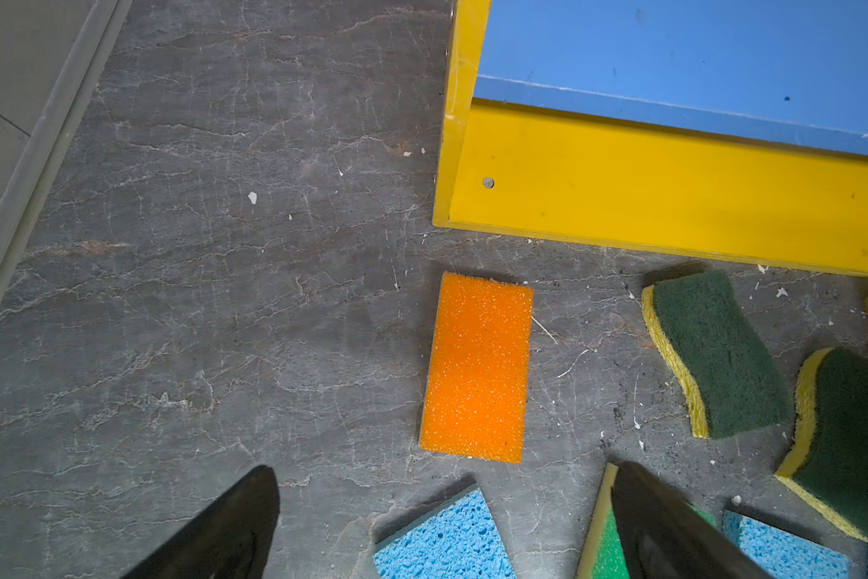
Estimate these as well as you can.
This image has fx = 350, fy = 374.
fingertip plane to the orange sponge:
13.2 centimeters
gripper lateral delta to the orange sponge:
Right 1.9 centimeters
